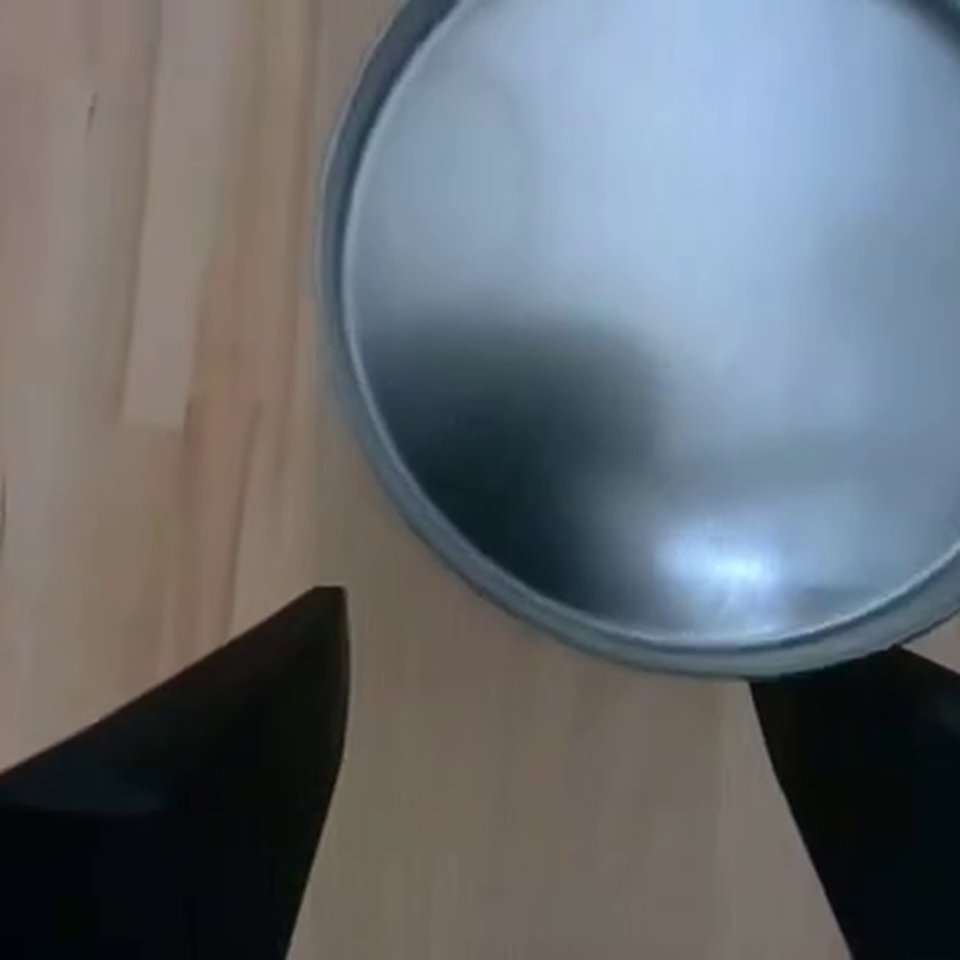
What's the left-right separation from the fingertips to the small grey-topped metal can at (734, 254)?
right 0.5 inches
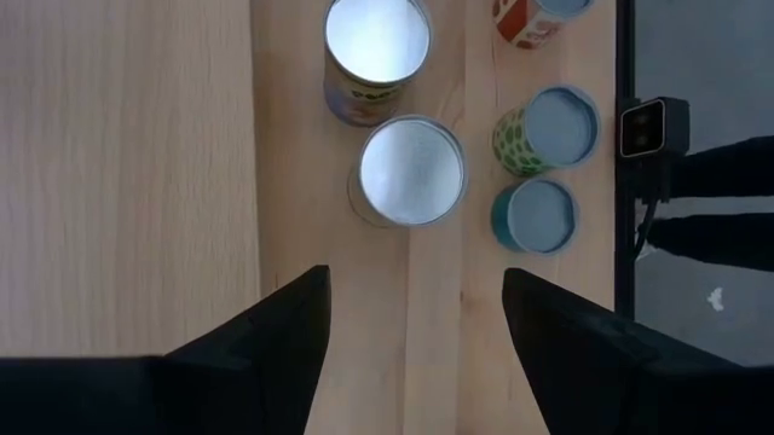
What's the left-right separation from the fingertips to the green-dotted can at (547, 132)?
right 4.3 inches
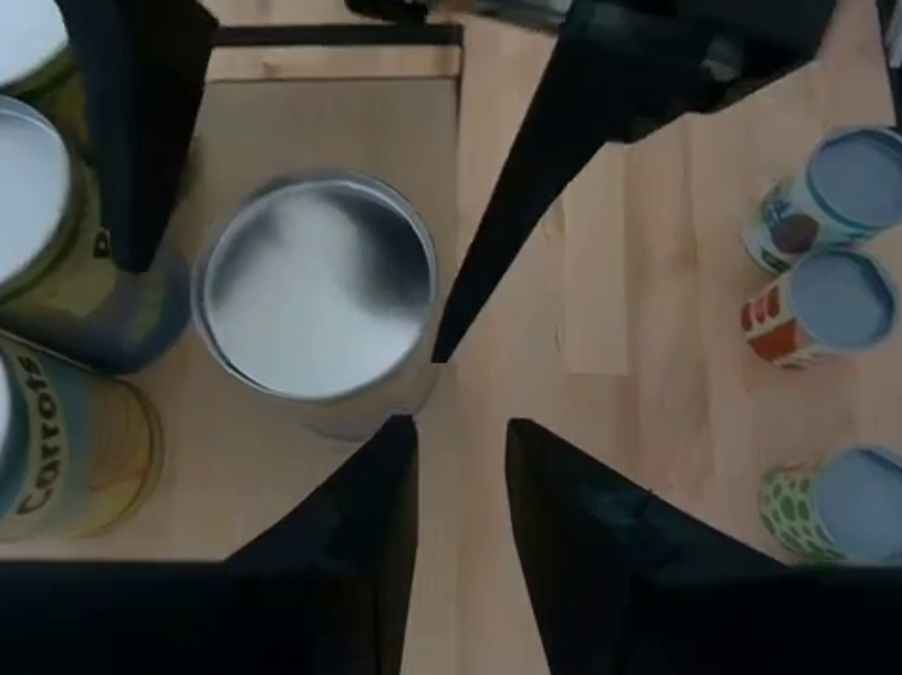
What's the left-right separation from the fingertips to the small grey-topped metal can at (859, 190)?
right 9.4 inches
